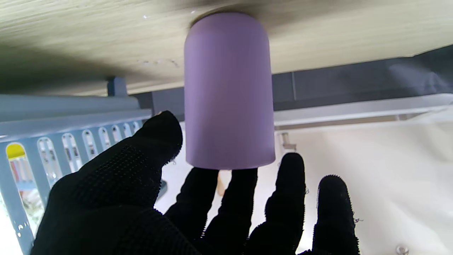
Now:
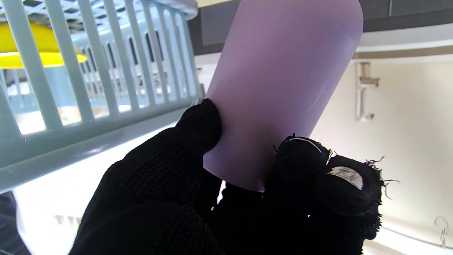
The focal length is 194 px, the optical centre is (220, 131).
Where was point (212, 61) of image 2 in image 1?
hidden
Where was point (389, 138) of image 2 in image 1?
[311, 188]
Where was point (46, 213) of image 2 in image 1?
out of view
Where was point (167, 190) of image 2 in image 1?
on the gripper
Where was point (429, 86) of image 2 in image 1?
[329, 148]
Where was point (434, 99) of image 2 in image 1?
[334, 157]
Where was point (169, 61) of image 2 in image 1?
hidden
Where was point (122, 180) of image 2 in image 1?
on the gripper
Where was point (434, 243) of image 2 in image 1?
out of view
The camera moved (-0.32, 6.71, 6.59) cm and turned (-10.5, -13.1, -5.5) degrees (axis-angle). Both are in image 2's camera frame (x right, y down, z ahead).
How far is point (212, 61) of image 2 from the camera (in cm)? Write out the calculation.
In image 1: hidden, so can't triangulate
Estimated depth ≈ 49.7 cm
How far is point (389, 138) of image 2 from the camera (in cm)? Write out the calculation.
In image 1: (311, 188)
Lens distortion: small
With the camera's turn undone = (311, 188) rotated by (10.5, 13.1, 5.5) degrees = (362, 168)
Shift in y = 168 - 138 = 30 px
Pixels from centre = 168 - 131 = 37 px
Depth = (focal length · move down - pixels from centre · move ahead) / shift = (194 · 6.71 - 37 · 6.59) / 30 = (1301.74 - 243.83) / 30 = 1057.91 / 30 = 35.3 cm
